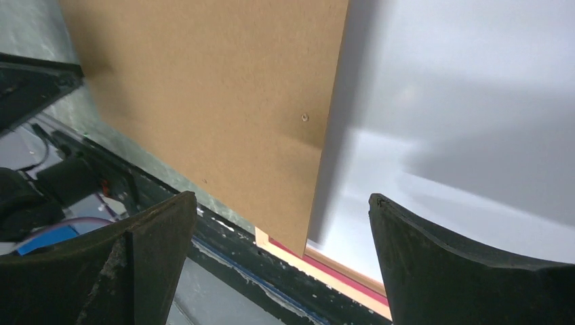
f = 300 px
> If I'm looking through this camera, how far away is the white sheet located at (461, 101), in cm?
about 13.8 centimetres
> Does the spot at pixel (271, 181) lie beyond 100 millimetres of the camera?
yes
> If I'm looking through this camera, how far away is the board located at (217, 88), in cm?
about 20.8 centimetres
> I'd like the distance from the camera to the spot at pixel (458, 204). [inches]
about 6.4 inches
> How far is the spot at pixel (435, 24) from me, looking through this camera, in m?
about 0.128 metres
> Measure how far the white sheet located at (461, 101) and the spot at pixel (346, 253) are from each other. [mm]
about 143 millimetres
